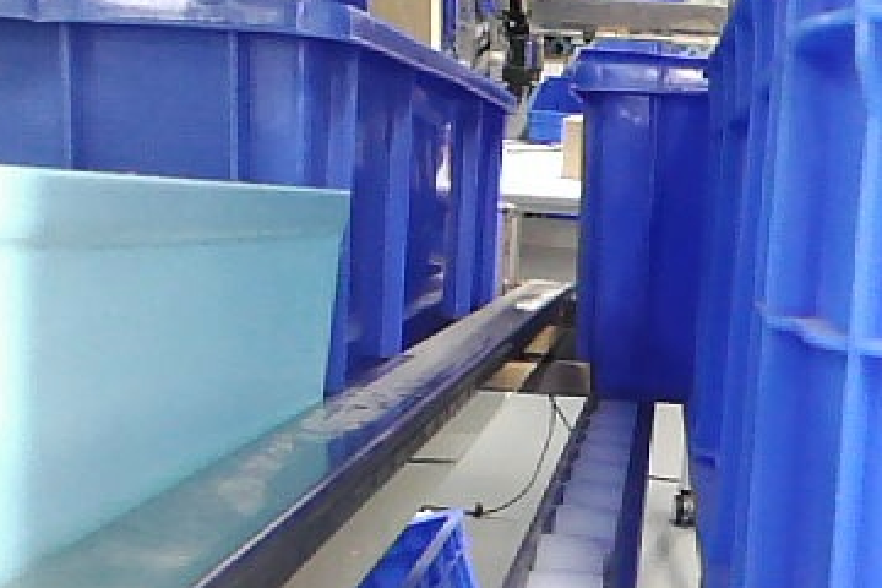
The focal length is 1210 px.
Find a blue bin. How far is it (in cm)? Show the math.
Position in the image: (645, 94)
Endpoints: (640, 47), (640, 400)
Apparent size = 400 - 47 = 353 px
Real size ≈ 19.1 cm
Depth = focal length · real size / apparent size = 1210 · 19.1 / 353 = 65.5 cm
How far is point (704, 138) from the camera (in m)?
0.617
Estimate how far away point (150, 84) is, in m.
0.487
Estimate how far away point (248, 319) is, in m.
0.411
